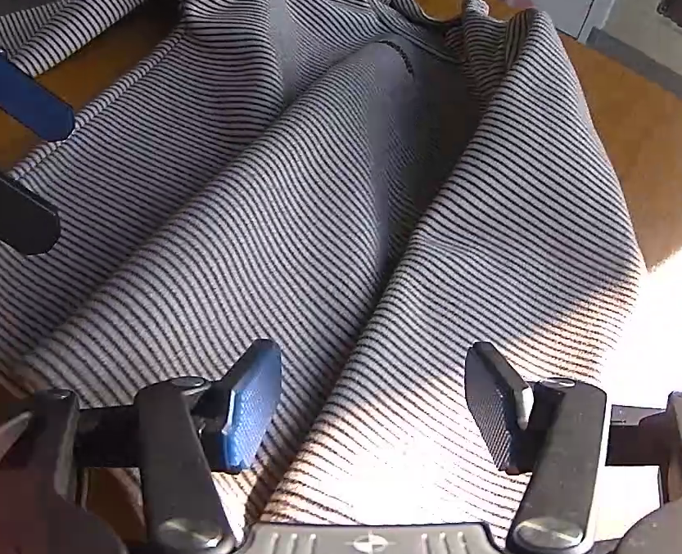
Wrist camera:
**What's the camera's distance to pixel [17, 364], in centimetres? Tell me briefly.**
21.5 cm, roughly.

**What's the camera's distance to pixel [530, 193], in centimetres? Tell me briefly.**
29.6 cm, roughly.

**What's the camera's distance to pixel [331, 506], in centimetres? Tell me briefly.**
19.6 cm, roughly.

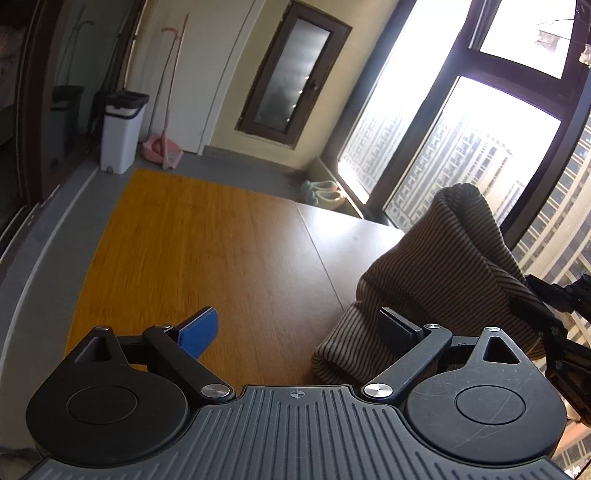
**What's the camera's distance to pixel [226, 100], in centimetres? Tell me briefly.**
153.6 cm, roughly.

**What's the camera's distance to pixel [438, 85], in centimetres? Tell me briefly.**
105.7 cm, roughly.

**What's the camera's distance to pixel [135, 323], in centimetres? Tell me briefly.**
17.6 cm, roughly.

